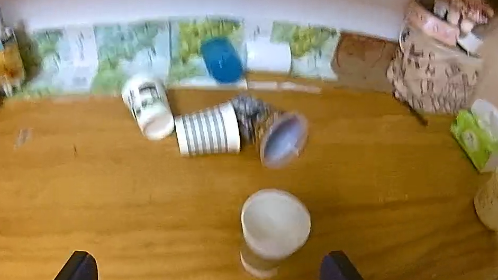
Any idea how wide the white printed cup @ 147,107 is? 6.0cm
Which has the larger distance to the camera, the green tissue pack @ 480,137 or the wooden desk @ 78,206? the green tissue pack
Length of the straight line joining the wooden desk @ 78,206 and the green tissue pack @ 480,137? 75.4cm
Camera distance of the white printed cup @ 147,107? 48.8cm
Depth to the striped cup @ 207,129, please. 45.8cm
